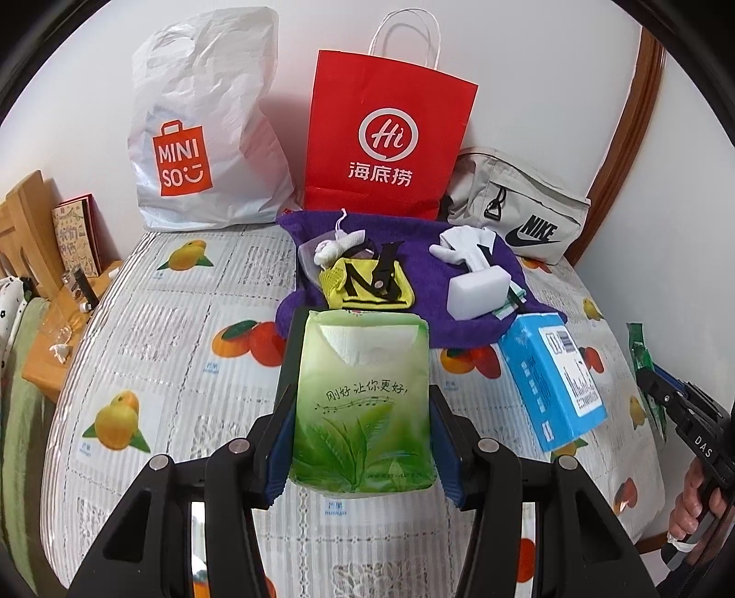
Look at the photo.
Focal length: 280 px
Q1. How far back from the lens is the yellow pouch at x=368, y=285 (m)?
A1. ~0.32 m

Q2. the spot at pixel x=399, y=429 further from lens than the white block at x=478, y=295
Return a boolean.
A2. false

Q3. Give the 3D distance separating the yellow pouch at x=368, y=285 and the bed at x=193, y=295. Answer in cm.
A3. ~21 cm

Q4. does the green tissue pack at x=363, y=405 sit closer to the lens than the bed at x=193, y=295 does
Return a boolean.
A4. true

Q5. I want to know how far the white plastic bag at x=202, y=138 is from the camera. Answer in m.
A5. ~0.24 m

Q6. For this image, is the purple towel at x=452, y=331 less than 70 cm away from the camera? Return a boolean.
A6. true

